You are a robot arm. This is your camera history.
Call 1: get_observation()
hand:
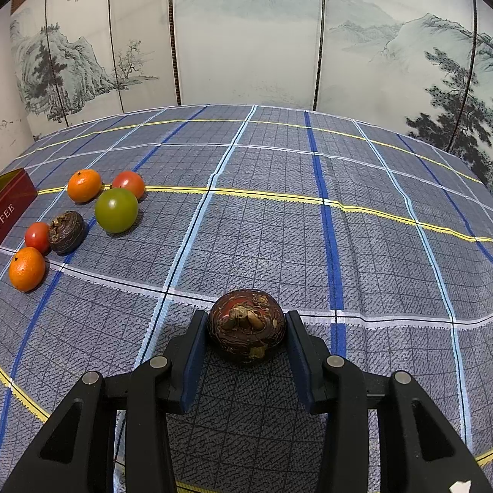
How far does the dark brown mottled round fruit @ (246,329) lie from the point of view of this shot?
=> Roughly 3.9 inches
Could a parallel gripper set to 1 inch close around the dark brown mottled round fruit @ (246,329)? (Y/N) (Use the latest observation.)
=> N
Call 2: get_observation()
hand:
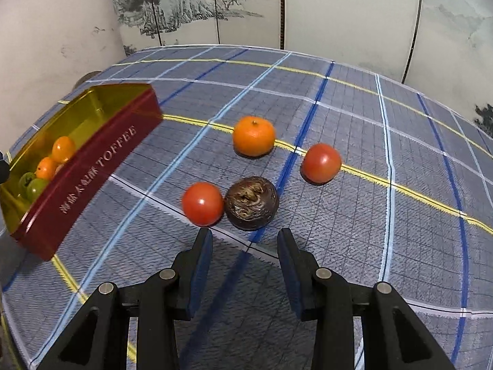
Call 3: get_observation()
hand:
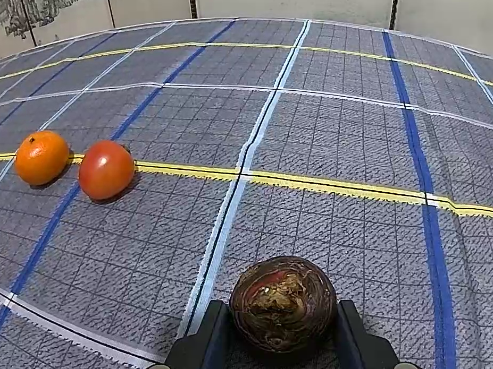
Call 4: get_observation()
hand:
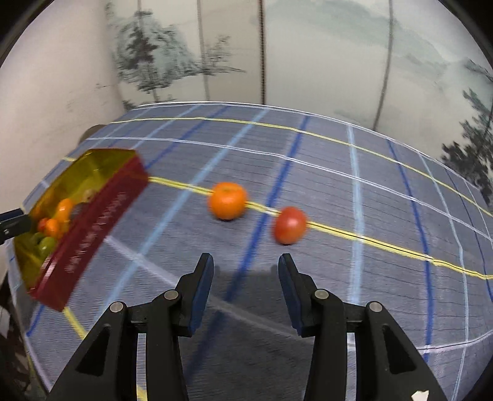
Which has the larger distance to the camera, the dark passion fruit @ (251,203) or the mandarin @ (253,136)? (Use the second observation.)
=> The mandarin
